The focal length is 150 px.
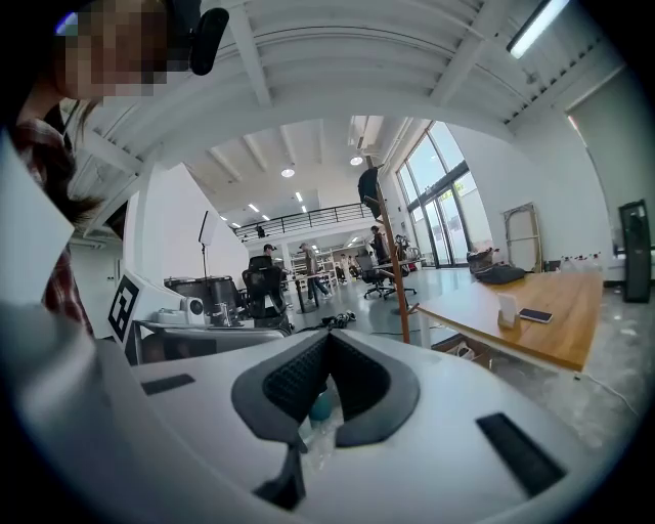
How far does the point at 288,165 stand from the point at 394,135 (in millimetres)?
4156

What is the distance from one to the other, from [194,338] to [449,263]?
586.2 centimetres

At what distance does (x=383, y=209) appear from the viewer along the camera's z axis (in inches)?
30.90

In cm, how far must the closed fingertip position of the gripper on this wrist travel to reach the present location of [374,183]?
86.2

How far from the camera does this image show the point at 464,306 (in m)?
0.732

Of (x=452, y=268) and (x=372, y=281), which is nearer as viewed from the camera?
(x=372, y=281)

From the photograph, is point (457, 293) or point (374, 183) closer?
point (374, 183)

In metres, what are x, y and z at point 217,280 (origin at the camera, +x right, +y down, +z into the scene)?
(-1.954, 0.438, 2.319)

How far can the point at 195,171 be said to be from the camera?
4.322 m

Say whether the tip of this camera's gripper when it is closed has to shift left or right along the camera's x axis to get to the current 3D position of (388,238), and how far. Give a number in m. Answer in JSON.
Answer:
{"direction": "right", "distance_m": 0.311}

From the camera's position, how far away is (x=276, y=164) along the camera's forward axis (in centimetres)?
537.2

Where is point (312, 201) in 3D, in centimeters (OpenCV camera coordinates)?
(-80.7, -255.2, 693.6)

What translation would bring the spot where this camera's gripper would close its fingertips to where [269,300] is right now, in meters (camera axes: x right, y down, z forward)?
(-0.793, 0.539, 1.820)

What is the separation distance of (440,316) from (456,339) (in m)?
0.718

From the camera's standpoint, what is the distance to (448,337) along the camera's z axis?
1.112m

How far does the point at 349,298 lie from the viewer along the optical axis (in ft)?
12.459

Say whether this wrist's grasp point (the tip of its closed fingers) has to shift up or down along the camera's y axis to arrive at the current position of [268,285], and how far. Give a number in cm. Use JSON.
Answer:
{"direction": "down", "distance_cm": 32.9}

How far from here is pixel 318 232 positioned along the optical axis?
6.709 m

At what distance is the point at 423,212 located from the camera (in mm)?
5029

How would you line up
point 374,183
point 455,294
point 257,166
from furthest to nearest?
1. point 257,166
2. point 455,294
3. point 374,183

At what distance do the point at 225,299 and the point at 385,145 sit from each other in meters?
6.943

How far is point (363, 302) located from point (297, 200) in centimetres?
553.3

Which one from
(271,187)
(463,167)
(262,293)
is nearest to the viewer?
(262,293)

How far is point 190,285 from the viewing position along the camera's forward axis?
168.2 cm

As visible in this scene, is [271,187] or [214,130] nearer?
[214,130]

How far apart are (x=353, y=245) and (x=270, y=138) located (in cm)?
536.8

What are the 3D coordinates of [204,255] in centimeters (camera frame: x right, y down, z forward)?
(-161.0, -0.5, 165.6)
